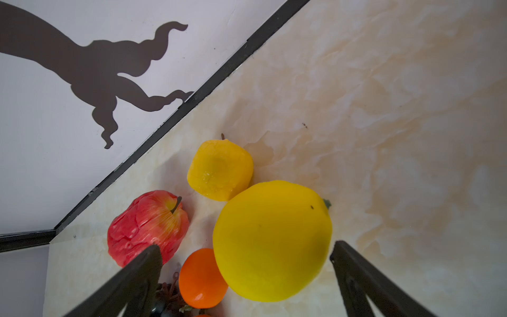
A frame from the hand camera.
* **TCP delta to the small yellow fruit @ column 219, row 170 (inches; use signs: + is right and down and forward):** -0.9, -0.6, 2.2
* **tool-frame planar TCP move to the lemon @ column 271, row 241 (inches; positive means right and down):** 0.5, -0.1
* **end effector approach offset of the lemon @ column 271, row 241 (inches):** 0.2
